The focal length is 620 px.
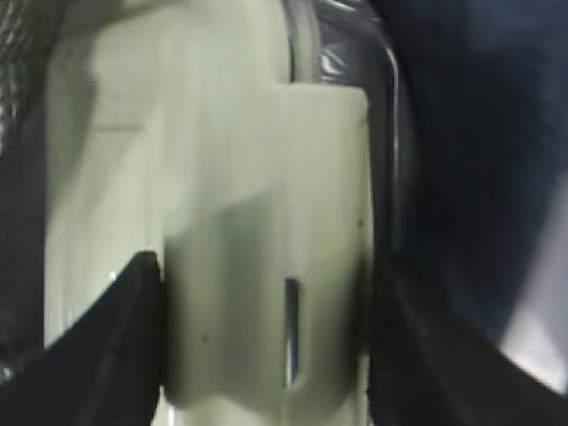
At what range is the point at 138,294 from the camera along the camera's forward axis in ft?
0.325

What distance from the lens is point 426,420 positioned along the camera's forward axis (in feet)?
0.269

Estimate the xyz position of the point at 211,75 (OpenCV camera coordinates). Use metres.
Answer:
(-0.012, -0.022, 0.097)

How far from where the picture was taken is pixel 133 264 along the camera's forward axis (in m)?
0.111

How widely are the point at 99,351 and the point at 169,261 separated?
26 mm

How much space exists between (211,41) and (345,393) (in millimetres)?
62

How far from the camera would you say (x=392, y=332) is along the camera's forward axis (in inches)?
3.86

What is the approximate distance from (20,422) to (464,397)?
0.163ft

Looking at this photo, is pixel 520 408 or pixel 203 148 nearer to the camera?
pixel 520 408

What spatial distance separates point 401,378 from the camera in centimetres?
9.4

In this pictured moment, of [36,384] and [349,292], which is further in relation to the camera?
[349,292]

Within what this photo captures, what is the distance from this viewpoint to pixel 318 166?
3.83 inches

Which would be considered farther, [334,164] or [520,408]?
[334,164]

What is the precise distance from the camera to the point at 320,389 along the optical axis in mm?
102

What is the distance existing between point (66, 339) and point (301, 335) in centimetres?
3.5

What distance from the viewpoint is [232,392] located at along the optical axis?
101 millimetres

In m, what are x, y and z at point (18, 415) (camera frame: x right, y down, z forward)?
(-0.029, 0.022, 0.071)

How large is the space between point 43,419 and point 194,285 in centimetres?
3.6

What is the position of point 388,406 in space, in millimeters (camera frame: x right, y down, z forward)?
(17, 31, 103)

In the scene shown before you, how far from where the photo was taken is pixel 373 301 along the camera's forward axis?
0.356 feet
